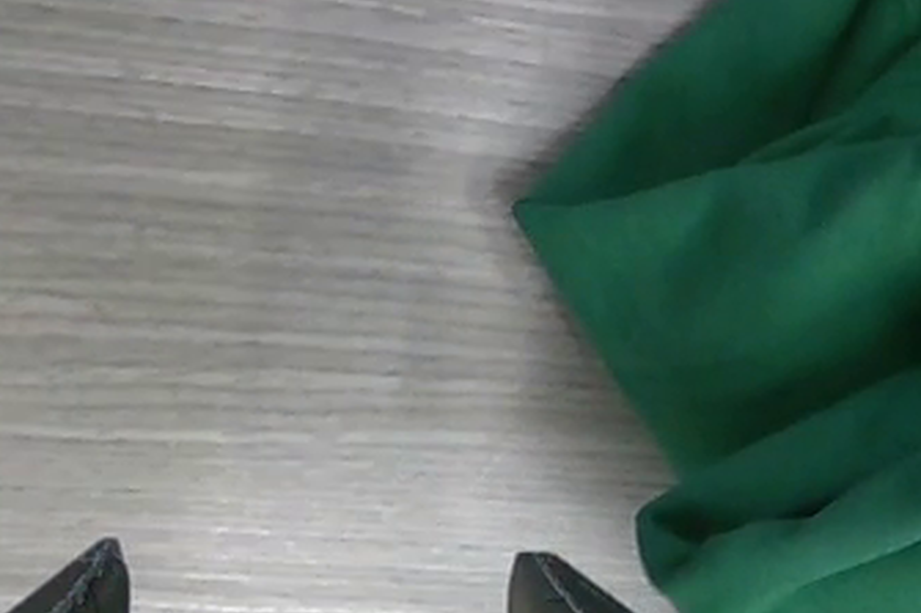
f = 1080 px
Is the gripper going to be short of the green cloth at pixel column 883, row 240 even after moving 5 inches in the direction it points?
No
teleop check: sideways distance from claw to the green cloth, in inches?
Right: 3.9 inches
